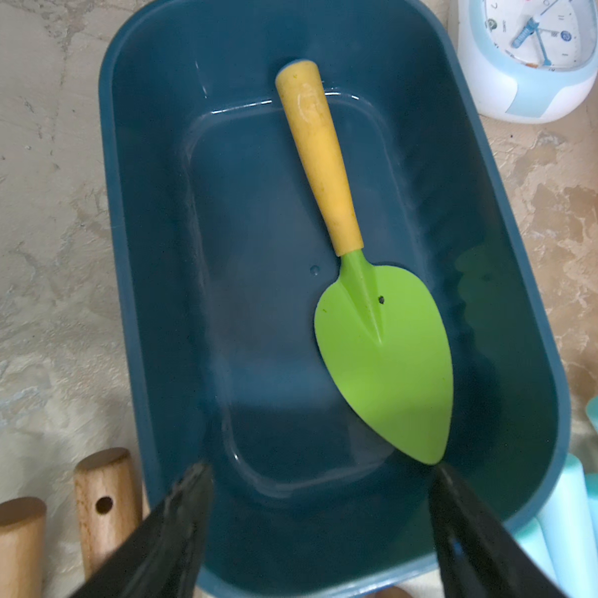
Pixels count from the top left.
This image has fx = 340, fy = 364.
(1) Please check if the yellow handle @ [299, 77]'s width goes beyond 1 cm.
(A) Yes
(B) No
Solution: A
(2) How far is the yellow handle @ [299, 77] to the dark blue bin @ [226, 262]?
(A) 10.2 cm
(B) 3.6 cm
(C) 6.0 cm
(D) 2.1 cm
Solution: A
